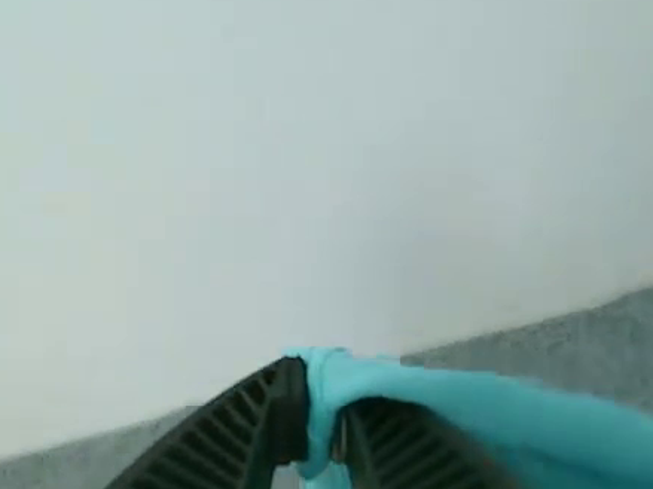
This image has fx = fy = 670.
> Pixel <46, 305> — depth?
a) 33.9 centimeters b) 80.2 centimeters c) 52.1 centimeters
c) 52.1 centimeters
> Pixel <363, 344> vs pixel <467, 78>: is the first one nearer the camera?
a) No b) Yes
a) No
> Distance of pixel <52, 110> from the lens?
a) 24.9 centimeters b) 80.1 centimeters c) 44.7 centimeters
c) 44.7 centimeters
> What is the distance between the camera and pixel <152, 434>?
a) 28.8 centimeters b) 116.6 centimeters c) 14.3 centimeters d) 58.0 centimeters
d) 58.0 centimeters
